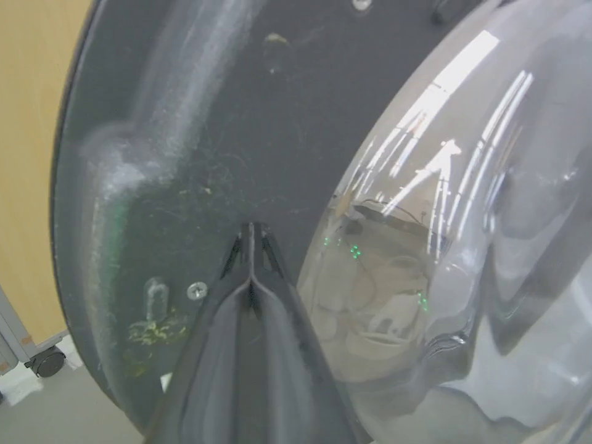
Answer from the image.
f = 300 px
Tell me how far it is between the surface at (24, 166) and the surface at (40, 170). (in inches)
Around 0.7 in.
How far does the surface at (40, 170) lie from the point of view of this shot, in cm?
It's about 34.9 cm away.
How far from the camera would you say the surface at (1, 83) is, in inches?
I'd say 11.0 in.
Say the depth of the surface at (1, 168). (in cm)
That's 31.3 cm.
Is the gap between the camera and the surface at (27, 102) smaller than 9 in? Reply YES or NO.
NO.
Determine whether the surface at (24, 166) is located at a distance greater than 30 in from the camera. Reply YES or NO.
NO.
